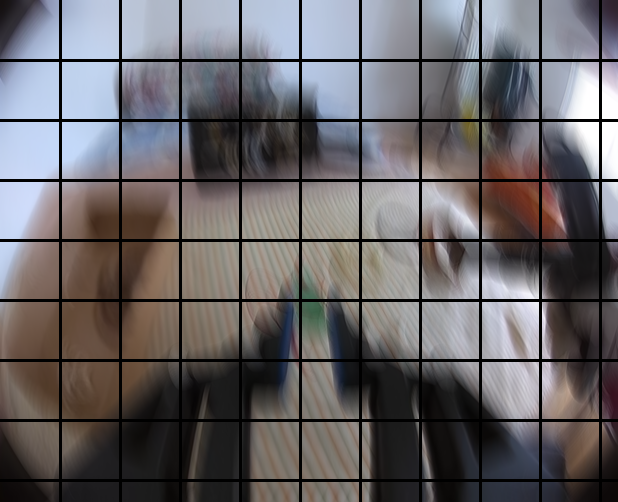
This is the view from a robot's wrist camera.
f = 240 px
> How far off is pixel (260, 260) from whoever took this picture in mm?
287 mm
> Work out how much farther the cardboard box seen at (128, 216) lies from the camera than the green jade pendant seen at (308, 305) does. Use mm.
131 mm
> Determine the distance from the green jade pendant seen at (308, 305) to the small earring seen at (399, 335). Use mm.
164 mm
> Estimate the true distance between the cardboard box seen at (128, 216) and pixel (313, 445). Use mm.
341 mm
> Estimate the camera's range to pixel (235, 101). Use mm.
333 mm
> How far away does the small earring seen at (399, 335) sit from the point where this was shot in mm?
233 mm
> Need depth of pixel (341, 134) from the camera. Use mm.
655 mm
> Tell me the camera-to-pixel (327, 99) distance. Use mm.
1558 mm
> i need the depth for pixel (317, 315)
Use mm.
119 mm
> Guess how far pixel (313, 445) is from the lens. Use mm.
147 mm
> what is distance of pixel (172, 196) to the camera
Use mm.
360 mm
